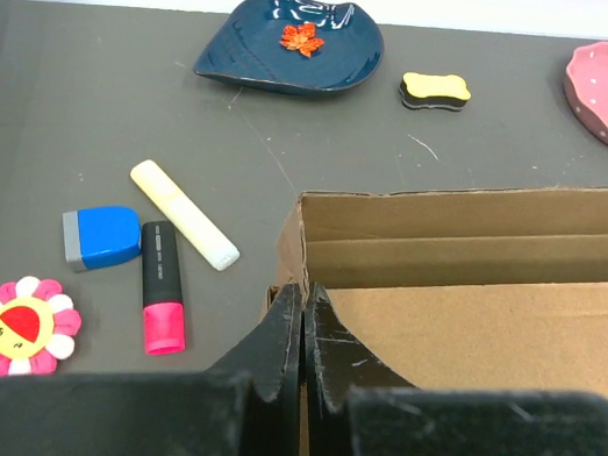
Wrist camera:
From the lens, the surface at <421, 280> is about 193 mm away.
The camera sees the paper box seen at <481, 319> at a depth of 170 mm.
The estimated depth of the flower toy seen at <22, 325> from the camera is 291 mm.
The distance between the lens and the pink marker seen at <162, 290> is 323 mm.
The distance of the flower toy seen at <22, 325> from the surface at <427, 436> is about 328 mm.
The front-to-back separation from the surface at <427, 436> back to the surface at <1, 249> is 305 mm.
